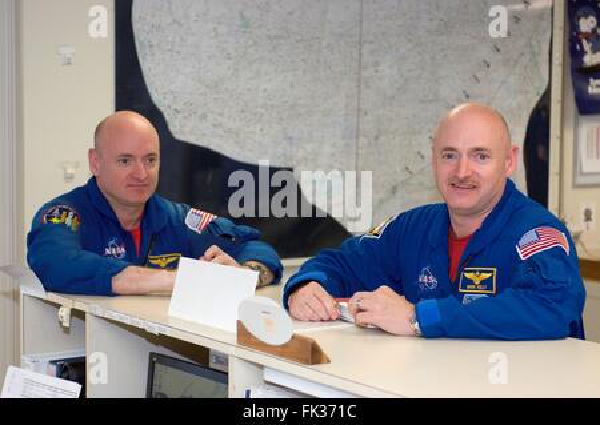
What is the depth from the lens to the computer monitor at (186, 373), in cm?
246.9
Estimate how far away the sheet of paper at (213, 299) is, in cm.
218.4
